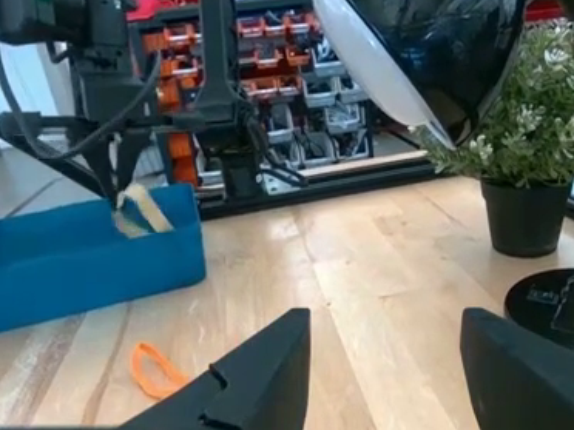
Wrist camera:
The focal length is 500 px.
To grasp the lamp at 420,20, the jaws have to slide right.
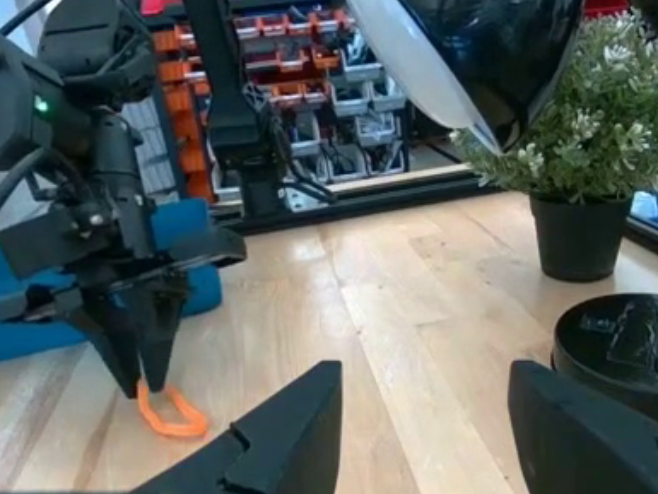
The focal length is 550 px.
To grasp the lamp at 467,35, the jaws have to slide right.
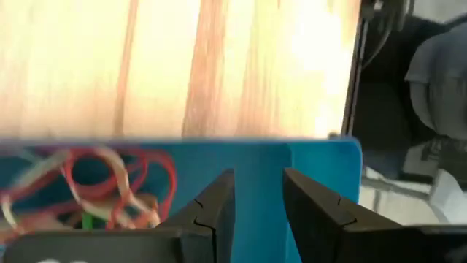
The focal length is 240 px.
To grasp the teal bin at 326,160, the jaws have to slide right.
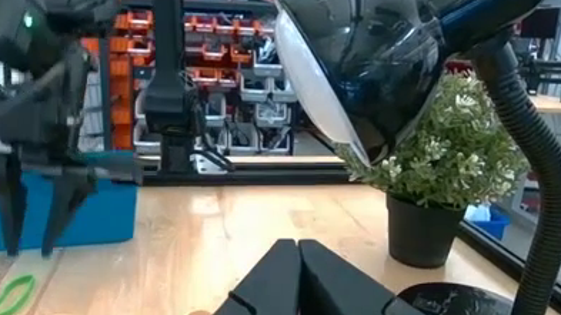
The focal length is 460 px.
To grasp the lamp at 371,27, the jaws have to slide right.
